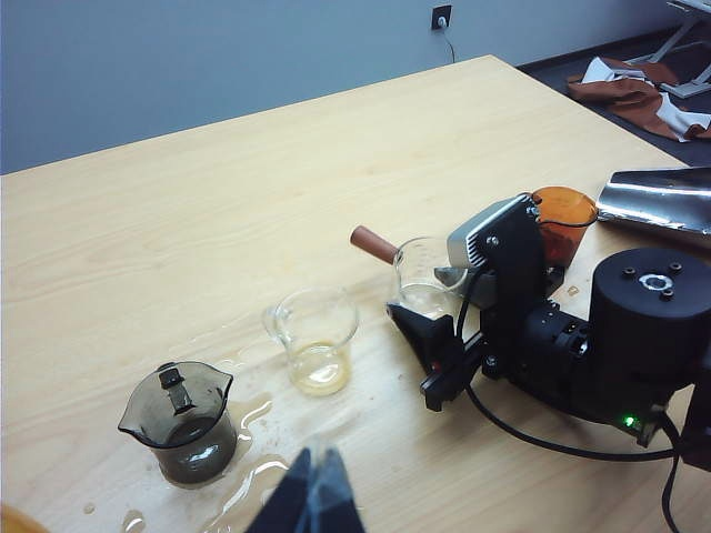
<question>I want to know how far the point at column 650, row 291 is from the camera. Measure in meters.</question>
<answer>0.251 meters.</answer>
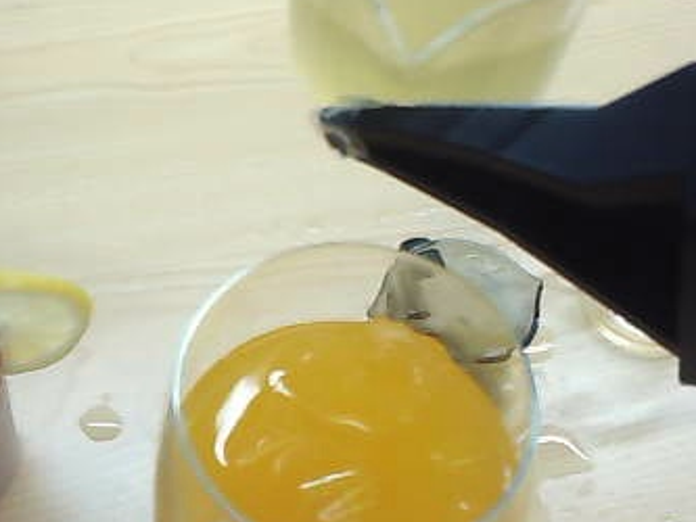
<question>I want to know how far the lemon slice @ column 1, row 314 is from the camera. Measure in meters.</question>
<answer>0.284 meters.</answer>
